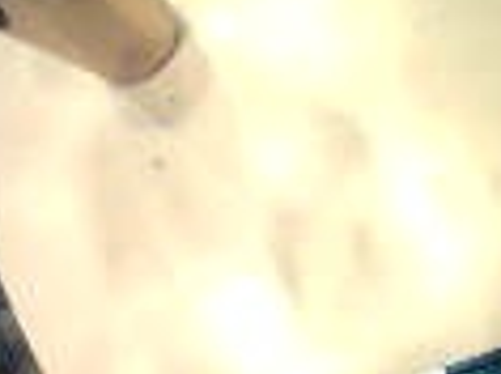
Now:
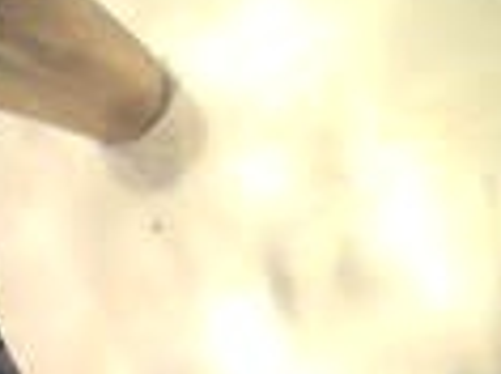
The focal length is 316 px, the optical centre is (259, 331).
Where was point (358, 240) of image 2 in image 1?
[362, 190]
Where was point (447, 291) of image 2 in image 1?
[448, 248]
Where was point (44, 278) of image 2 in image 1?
[51, 219]
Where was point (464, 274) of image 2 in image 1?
[466, 232]
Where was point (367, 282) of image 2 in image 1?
[368, 233]
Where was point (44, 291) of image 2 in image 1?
[50, 232]
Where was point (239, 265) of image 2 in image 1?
[243, 209]
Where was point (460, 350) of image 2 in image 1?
[459, 310]
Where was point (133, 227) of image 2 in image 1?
[142, 169]
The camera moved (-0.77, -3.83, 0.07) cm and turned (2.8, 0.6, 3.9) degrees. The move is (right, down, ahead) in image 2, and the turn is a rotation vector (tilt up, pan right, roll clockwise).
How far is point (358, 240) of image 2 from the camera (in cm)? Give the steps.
In image 1: (362, 190)
Lens distortion: too large to triangulate
Estimated depth ≈ 26.8 cm
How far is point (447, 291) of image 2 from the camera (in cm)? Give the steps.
In image 1: (448, 248)
Lens distortion: too large to triangulate
Estimated depth ≈ 26.5 cm
